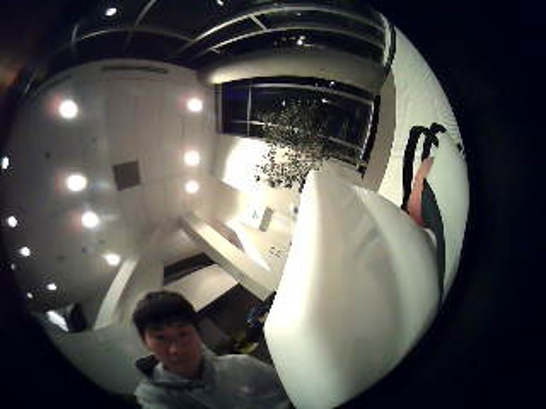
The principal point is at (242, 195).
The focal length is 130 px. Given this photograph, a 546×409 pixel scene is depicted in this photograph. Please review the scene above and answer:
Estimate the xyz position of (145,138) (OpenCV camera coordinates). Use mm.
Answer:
(-2131, -1256, 2362)

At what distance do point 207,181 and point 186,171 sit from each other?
33.51 inches

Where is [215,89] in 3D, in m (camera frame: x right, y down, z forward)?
(-0.730, -2.951, 2.989)

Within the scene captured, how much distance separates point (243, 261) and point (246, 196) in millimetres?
1761

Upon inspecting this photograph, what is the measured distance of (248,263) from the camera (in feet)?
9.096

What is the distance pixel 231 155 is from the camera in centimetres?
357.0

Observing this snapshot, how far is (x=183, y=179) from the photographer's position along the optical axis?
11.719ft

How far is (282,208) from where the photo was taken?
304.9cm

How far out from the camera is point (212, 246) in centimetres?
311.9

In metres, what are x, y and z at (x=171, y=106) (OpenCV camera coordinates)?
(-1.624, -2.052, 2.428)

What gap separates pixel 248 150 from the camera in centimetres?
319.9

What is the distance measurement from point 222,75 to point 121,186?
10.761 feet

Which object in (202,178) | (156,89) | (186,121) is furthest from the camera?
(202,178)

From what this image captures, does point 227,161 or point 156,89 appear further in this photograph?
point 227,161

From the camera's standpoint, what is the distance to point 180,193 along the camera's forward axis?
365.8 cm

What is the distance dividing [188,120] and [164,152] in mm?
1015

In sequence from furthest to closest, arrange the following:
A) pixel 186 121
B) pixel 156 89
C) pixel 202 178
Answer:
pixel 202 178 → pixel 186 121 → pixel 156 89

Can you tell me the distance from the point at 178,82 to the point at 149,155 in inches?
72.97

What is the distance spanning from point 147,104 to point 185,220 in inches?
129.66

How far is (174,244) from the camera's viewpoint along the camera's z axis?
4203mm

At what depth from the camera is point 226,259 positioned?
2.852 m

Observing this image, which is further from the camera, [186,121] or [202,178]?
[202,178]

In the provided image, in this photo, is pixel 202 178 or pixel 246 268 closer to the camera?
pixel 246 268
